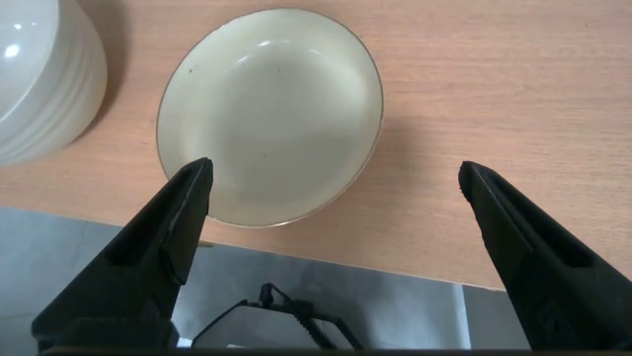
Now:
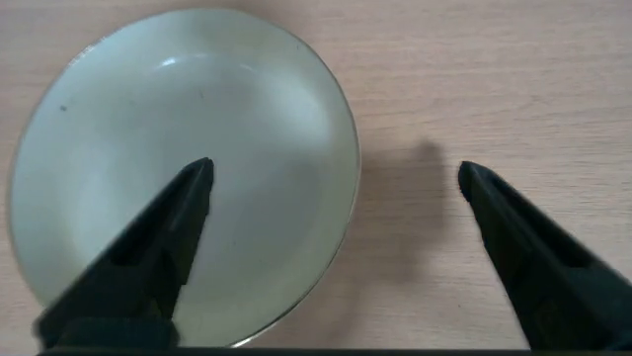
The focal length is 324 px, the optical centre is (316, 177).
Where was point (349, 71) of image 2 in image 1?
[385, 59]
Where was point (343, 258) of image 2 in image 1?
[365, 189]
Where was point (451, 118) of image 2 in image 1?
[460, 98]
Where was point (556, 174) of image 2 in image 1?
[536, 144]
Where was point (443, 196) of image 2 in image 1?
[445, 153]
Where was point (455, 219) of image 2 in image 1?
[453, 169]
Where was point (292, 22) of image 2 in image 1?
[346, 21]
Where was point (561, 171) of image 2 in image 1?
[540, 142]
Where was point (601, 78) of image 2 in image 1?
[587, 76]
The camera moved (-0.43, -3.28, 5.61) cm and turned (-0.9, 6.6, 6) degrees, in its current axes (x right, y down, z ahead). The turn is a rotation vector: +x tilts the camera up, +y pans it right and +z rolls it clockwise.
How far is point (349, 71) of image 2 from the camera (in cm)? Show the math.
Match in image 1: (385, 59)
Lens distortion: small
With the camera's turn undone = (385, 59) rotated by (0.9, -6.6, -6) degrees = (334, 51)
Parallax in y = 51 - 71 = -20 px
Pixels from centre = 51 - 177 = -126 px
Depth = (focal length · move down - pixels from centre · move ahead) / parallax = (324 · (-3.28) - (-126) · 5.61) / (-20) = (-1062.72 - (-706.86)) / (-20) = -355.86 / (-20) = 17.8 cm
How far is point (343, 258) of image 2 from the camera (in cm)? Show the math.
Match in image 1: (365, 189)
Lens distortion: small
With the camera's turn undone = (365, 189) rotated by (0.9, -6.6, -6) degrees = (328, 181)
Parallax in y = 181 - 258 = -77 px
Pixels from centre = 181 - 177 = 4 px
Depth = (focal length · move down - pixels from centre · move ahead) / parallax = (324 · (-3.28) - 4 · 5.61) / (-77) = (-1062.72 - 22.44) / (-77) = -1085.16 / (-77) = 14.1 cm
